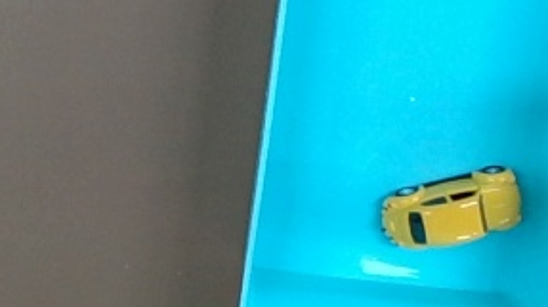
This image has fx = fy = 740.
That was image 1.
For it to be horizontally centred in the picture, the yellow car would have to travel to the left.
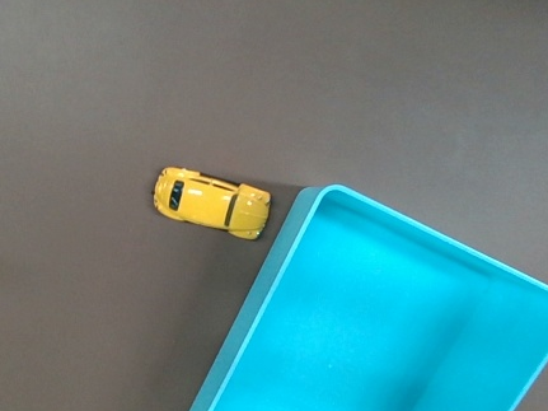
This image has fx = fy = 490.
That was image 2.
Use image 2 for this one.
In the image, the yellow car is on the left.
